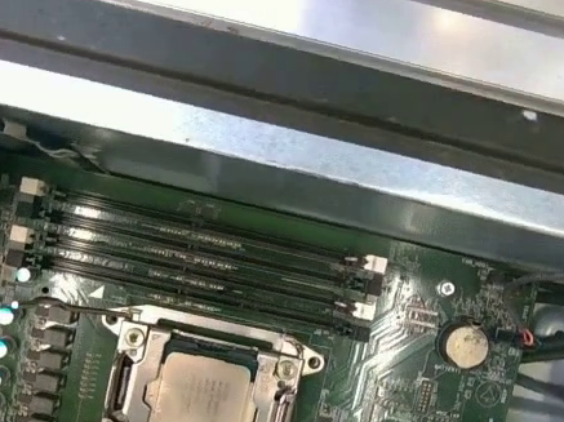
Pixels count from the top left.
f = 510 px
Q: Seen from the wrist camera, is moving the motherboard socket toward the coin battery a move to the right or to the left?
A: Right
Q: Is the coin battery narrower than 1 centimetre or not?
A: No
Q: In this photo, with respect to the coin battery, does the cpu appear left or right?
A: Left
